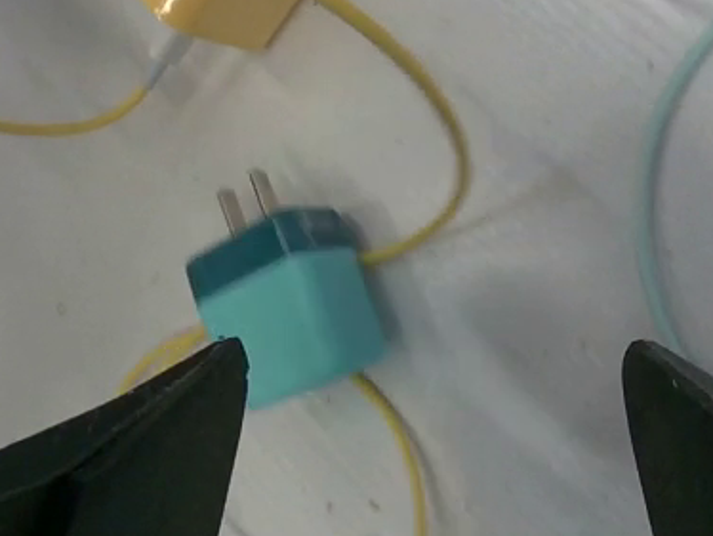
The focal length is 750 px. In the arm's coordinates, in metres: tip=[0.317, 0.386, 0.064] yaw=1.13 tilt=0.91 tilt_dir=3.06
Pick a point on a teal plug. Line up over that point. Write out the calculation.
Teal plug: pixel (279, 287)
Spot straight below the gripper: (514, 330)
Error right in the image ≈ -0.048 m
Error up in the image ≈ 0.011 m
Image right, in the arm's axes = (cos(yaw), sin(yaw)) = (cos(1.13), sin(1.13)) = (0.427, 0.904)
Image up, in the arm's axes = (-sin(yaw), cos(yaw)) = (-0.904, 0.427)
Move = error right · image right + error up · image up = -0.048 · (0.427, 0.904) + 0.011 · (-0.904, 0.427) = (-0.030, -0.039) m
New position = tip + move = (0.317, 0.386) + (-0.030, -0.039) = (0.287, 0.347) m
Distance to move = √((-0.030)² + (-0.039)²) = 0.049 m
Lined up to begin with (within 0.02 m)? 0.049 ≥ 0.02, so no
